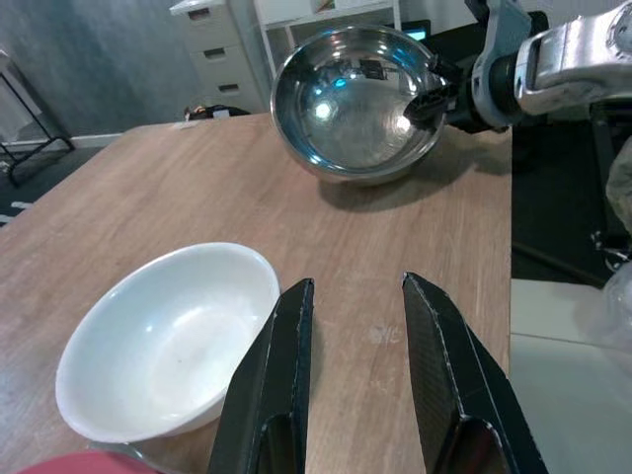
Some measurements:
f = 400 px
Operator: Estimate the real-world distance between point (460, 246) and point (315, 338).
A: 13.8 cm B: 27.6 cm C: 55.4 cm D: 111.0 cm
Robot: A
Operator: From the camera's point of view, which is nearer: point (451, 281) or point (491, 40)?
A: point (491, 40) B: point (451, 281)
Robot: B
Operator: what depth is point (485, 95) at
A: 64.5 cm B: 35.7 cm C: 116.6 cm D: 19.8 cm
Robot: B
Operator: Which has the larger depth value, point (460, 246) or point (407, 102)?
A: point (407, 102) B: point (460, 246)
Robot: A
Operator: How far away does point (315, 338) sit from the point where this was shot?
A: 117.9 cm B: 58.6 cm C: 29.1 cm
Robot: C
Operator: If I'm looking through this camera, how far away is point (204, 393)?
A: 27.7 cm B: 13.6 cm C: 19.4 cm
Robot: A
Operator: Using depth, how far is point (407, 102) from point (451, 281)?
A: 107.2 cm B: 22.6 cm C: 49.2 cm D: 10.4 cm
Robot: B
